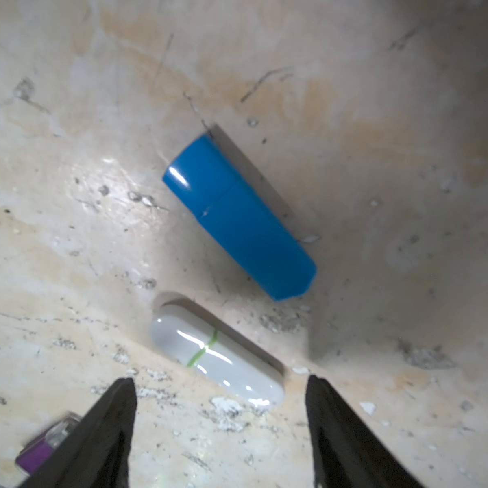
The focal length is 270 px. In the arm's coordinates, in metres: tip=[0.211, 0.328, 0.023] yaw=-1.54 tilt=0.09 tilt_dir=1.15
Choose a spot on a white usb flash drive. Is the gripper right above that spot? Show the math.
White usb flash drive: at (215, 352)
Going straight down, the gripper lands at: (211, 375)
Offset right in the image ≈ 0.001 m
Offset up in the image ≈ 0.012 m
Image right, in the arm's axes = (cos(yaw), sin(yaw)) = (cos(-1.54), sin(-1.54)) = (0.031, -1.000)
Image up, in the arm's axes = (-sin(yaw), cos(yaw)) = (1.000, 0.031)
Move = offset right * image right + offset up * image up = 0.001 * (0.031, -1.000) + 0.012 * (1.000, 0.031) = (0.012, -0.001) m
Goal = tip + move = (0.211, 0.328) + (0.012, -0.001) = (0.223, 0.327) m
Distance to move = sqrt(0.012^2 + (-0.001)^2) = 0.012 m
Lined up (within 0.02 m)? 0.012 < 0.02, so yes
